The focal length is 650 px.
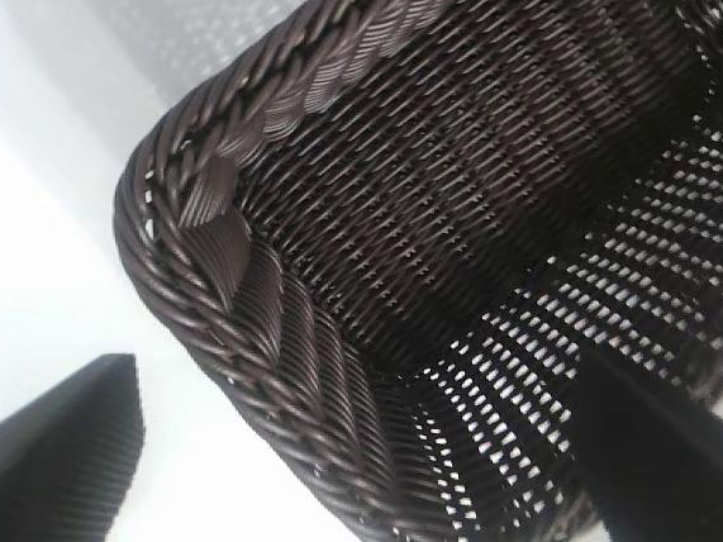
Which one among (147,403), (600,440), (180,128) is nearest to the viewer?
(600,440)

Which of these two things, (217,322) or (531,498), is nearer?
(217,322)

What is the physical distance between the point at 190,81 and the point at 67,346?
4.86 inches

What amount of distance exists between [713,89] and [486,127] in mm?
133

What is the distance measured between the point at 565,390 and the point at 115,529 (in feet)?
0.675

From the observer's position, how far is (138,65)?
10.67 inches

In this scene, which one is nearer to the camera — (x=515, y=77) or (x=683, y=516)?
(x=683, y=516)

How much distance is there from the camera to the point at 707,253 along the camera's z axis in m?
0.294

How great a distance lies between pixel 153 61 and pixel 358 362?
0.520ft

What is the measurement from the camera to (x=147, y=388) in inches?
11.45

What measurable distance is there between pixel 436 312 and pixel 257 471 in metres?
0.113

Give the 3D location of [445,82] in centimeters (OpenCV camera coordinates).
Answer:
(3.9, -8.9, 30.5)

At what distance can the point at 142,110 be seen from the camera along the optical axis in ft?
0.899

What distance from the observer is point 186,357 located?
11.58 inches

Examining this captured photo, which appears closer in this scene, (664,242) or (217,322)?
(217,322)

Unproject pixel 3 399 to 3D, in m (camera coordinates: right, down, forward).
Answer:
(-0.147, 0.053, 0.274)

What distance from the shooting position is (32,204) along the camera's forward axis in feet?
0.874

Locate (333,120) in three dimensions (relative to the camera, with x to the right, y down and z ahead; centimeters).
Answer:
(-1.3, -6.8, 29.1)

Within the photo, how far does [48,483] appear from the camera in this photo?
0.080 meters

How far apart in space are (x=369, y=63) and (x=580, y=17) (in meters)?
0.113

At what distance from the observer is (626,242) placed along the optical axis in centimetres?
32.6

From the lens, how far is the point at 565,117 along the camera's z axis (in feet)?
1.068

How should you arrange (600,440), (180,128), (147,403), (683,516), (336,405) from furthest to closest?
1. (147,403)
2. (336,405)
3. (180,128)
4. (600,440)
5. (683,516)
